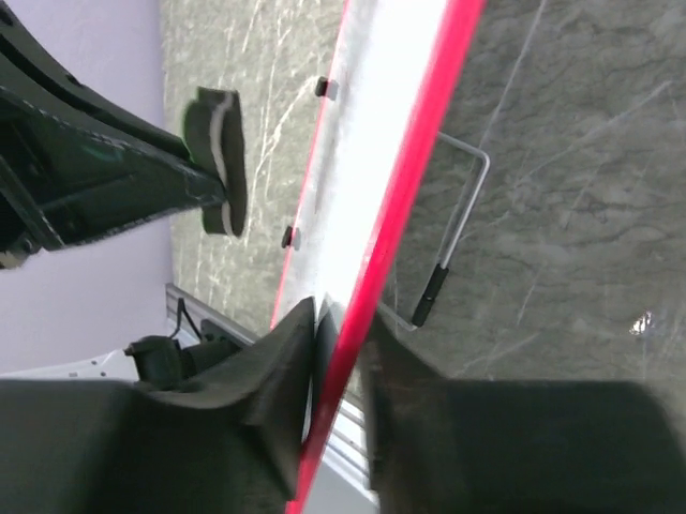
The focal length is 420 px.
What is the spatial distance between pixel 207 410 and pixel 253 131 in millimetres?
511

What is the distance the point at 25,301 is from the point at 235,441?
0.834 m

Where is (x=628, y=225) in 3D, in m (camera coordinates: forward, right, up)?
(0.225, 0.150, 0.016)

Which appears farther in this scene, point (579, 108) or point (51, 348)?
point (51, 348)

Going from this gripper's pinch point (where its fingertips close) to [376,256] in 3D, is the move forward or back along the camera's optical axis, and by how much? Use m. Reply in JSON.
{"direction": "back", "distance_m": 0.055}

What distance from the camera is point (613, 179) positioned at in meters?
0.229

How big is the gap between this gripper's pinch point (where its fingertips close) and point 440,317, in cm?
19.7

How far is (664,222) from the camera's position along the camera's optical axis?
0.701ft

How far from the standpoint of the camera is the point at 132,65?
0.737 meters

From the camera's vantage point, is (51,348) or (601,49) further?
(51,348)

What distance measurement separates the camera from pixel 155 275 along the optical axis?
2.713 ft

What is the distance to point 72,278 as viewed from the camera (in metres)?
0.738

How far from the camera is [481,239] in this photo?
294 mm

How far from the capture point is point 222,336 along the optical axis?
636 millimetres

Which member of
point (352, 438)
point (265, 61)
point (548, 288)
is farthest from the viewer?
point (265, 61)

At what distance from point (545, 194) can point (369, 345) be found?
20.4 centimetres

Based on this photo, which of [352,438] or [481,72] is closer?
[481,72]

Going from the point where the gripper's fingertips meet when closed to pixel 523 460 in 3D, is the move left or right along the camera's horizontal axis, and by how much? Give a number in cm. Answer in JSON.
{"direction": "right", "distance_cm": 1.8}

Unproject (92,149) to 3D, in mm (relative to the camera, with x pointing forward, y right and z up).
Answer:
(187, -116, 48)

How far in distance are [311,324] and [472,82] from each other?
22.8 cm

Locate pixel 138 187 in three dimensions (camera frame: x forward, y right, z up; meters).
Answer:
(0.204, -0.103, 0.033)

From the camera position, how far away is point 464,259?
30.6 centimetres

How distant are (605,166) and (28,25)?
82.1 cm

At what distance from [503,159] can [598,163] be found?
59 mm

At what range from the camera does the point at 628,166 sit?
223 millimetres

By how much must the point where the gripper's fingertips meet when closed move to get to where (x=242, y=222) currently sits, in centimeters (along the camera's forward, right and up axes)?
(7.7, -5.3, 3.6)

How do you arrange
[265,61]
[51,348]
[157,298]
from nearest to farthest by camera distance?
1. [265,61]
2. [51,348]
3. [157,298]
